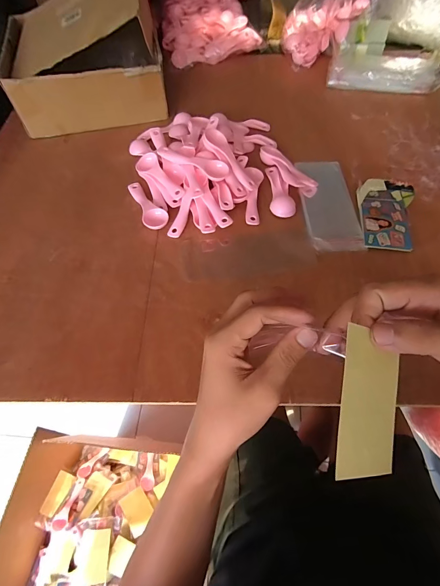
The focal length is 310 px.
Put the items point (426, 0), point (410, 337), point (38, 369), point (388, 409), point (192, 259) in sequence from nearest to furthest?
point (410, 337), point (388, 409), point (38, 369), point (192, 259), point (426, 0)

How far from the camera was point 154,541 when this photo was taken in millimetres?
265

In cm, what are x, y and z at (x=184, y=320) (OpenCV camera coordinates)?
(-4.2, 3.3, 37.0)

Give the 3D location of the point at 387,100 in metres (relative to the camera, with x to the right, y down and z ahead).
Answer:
(0.331, -0.381, 0.610)

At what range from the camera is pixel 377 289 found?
0.205 meters

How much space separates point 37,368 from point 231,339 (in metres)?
0.245

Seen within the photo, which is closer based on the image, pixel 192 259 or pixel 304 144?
pixel 192 259

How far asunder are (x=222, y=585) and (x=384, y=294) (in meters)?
0.444

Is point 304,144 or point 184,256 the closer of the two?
point 184,256

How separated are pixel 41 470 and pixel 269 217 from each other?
0.784 m

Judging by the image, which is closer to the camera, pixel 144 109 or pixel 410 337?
pixel 410 337

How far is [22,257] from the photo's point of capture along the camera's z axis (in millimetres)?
433

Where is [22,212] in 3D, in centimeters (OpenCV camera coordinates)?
(-31.2, -12.7, 48.7)

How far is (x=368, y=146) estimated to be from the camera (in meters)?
0.528

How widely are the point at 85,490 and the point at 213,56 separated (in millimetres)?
1107

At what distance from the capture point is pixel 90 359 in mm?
340

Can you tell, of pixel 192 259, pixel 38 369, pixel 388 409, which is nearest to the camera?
pixel 388 409

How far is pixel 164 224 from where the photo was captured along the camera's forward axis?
0.443 m

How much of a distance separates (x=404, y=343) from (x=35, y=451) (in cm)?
82.1

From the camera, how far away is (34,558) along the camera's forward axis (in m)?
0.720

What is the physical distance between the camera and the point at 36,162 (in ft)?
1.805

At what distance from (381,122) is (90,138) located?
0.545 m

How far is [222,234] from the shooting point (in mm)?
432
